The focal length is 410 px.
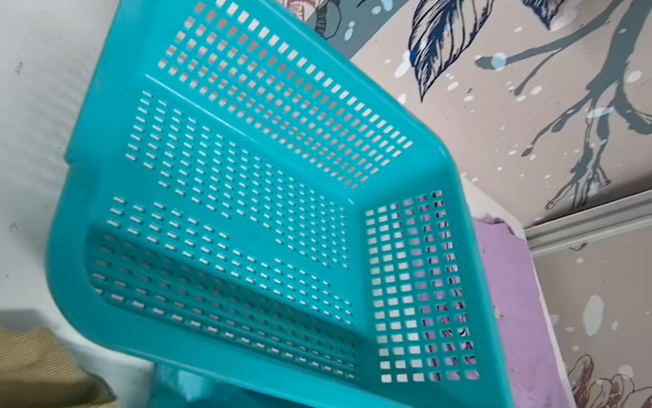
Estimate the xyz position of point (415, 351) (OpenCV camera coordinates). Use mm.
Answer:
(70, 116, 383)

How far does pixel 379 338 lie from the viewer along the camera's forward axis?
0.406 metres

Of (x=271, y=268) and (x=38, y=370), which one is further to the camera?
(x=271, y=268)

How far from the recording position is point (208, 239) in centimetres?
31.5

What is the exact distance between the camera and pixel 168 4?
0.949 ft

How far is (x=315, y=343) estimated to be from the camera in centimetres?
36.1

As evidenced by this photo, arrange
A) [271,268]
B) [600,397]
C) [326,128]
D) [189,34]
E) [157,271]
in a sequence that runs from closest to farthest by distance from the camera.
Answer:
[157,271], [189,34], [271,268], [326,128], [600,397]

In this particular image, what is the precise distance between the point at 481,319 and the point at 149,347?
0.948 feet

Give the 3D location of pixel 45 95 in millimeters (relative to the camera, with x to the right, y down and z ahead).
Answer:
(-195, -72, 248)

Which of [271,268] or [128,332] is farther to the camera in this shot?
[271,268]

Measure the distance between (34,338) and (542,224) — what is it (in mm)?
960

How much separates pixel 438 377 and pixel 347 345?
74 mm

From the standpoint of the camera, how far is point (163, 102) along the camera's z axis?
0.330 meters

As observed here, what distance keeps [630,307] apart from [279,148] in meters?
0.719

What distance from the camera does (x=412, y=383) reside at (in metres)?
0.370

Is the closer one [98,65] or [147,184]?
[98,65]

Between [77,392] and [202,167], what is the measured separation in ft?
0.624

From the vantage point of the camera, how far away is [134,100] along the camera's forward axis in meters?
0.305

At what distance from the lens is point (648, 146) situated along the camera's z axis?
0.820 m

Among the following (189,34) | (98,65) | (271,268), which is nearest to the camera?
(98,65)

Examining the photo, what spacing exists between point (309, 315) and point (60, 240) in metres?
0.256

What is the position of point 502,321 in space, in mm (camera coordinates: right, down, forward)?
(216, 142, 614)

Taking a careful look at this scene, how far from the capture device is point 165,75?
0.328m
